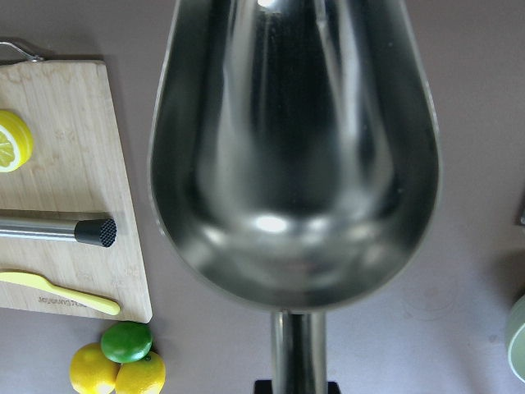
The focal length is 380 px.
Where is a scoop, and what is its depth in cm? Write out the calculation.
Location: (294, 160)
Edge pixels: (152, 197), (435, 197)
Size in pixels = 435 − 152 = 283 px
Real size ≈ 12.3 cm
Depth = focal length × real size ÷ size in pixels = 380 × 12.3 ÷ 283 = 16.5 cm
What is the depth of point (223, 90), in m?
0.156
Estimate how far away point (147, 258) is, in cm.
47.2
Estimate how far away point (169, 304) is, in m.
0.501
